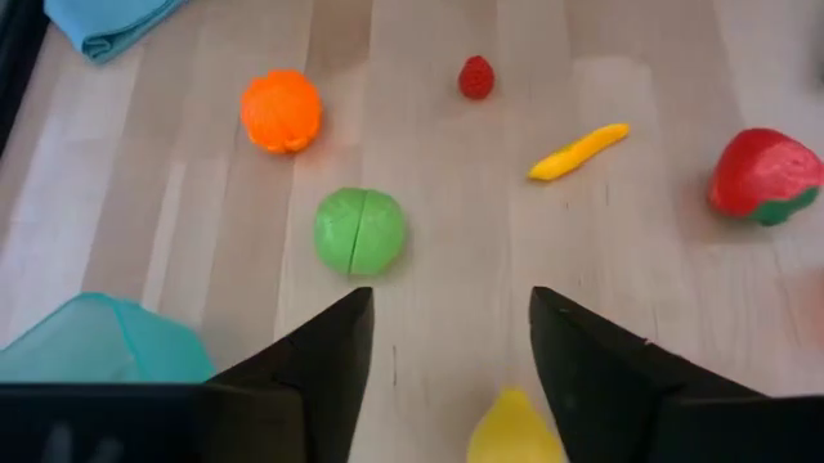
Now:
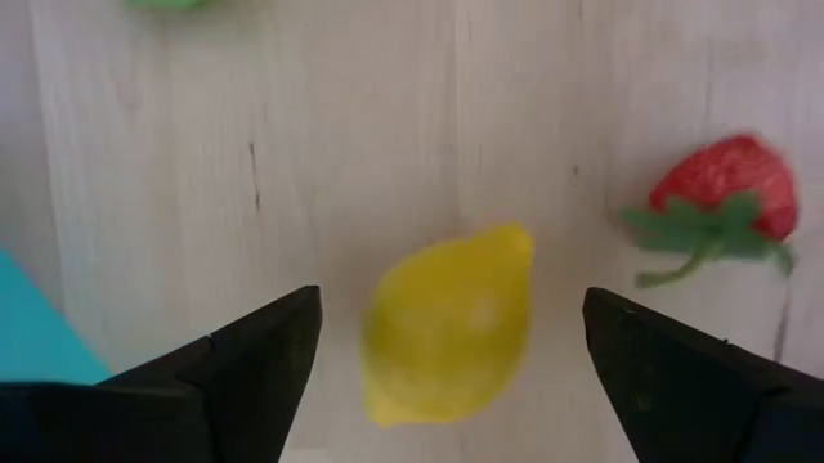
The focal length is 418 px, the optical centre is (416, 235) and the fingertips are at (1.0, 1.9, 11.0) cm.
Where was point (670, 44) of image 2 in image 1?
[630, 303]
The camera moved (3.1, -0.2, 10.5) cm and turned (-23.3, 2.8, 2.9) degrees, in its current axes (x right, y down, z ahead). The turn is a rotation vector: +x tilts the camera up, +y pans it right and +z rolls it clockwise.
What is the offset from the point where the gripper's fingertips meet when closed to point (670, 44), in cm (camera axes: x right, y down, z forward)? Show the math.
Match in image 1: (630, 303)
Lens distortion: too large to triangulate
Estimated depth: about 11.8 cm
Right of the camera: about 7.3 cm
Down from the camera: about -5.5 cm
From the fingertips = (right, down, depth) - fingertips = (7.3, -5.5, 11.8) - (1.0, 1.9, 11.0) = (6.3, -7.4, 0.8) cm
Is that point where the fingertips would close? no
